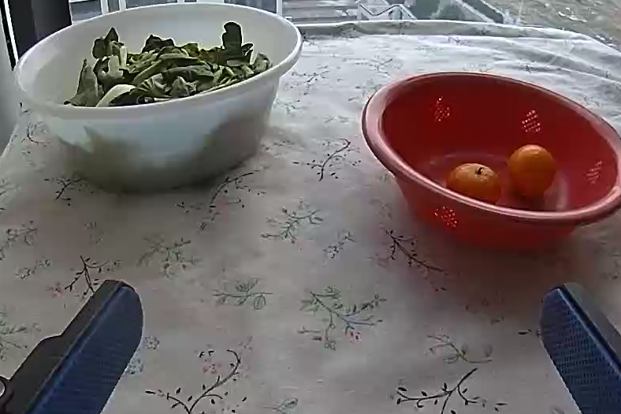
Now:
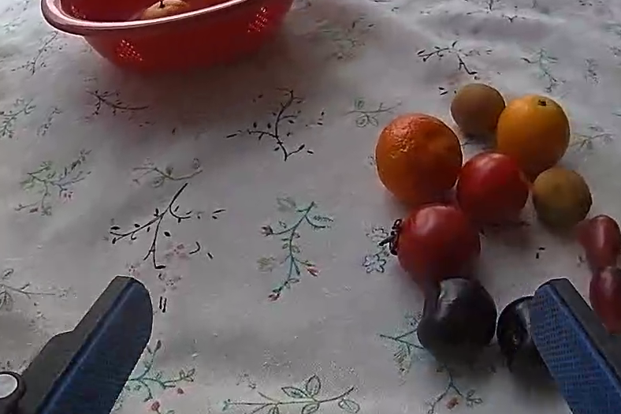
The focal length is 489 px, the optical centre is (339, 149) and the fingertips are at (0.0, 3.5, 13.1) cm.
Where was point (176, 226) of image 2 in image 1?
[462, 408]
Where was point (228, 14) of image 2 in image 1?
[553, 222]
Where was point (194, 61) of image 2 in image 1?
[499, 246]
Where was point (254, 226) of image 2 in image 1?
out of view
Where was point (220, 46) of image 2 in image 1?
[530, 243]
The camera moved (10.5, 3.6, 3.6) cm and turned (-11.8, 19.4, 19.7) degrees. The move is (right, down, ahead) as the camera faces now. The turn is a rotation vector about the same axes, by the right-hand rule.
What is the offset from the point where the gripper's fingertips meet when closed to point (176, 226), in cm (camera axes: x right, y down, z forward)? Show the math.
In image 1: (462, 408)
Lens distortion: too large to triangulate
Depth ≈ 24.7 cm
Right of the camera ≈ -8.7 cm
Down from the camera ≈ 4.1 cm
Offset = (right, down, depth) − fingertips = (-8.7, 4.1, 24.7) − (0.0, 3.5, 13.1) = (-8.7, 0.6, 11.6) cm
Between the fingers? no
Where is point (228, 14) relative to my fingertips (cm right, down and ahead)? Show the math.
In image 1: (553, 222)
Lens distortion: too large to triangulate
Depth ≈ 29.2 cm
Right of the camera ≈ -7.0 cm
Down from the camera ≈ -8.4 cm
Offset = (right, down, depth) − fingertips = (-7.0, -8.4, 29.2) − (0.0, 3.5, 13.1) = (-7.0, -11.9, 16.1) cm
Between the fingers? no
